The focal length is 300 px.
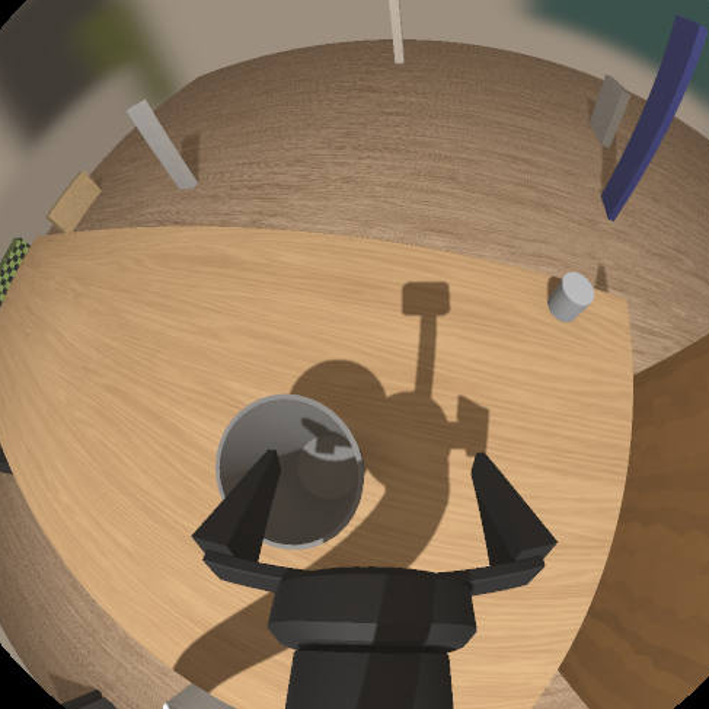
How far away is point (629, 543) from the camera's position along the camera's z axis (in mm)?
285

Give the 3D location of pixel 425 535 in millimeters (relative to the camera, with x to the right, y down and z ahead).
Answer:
(59, 156, 220)

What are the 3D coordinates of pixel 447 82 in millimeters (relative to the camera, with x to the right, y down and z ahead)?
(704, -2123, 1561)

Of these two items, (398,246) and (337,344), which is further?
(398,246)

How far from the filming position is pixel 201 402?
294 millimetres

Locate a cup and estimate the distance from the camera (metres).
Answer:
(303, 463), 0.254 metres

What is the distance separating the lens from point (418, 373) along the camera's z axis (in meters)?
0.27

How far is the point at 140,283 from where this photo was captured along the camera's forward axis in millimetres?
380

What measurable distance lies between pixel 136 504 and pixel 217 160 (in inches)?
80.07

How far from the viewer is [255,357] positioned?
0.30 metres

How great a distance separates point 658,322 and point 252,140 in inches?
97.39

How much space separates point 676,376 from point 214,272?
741mm

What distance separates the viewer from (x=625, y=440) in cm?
20.5

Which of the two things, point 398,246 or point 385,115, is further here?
point 385,115

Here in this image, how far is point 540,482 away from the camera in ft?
0.70

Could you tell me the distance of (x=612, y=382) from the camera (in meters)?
0.23

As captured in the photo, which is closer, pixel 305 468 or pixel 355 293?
pixel 305 468

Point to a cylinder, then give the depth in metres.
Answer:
[571, 297], 0.225 metres

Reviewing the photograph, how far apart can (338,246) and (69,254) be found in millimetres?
769
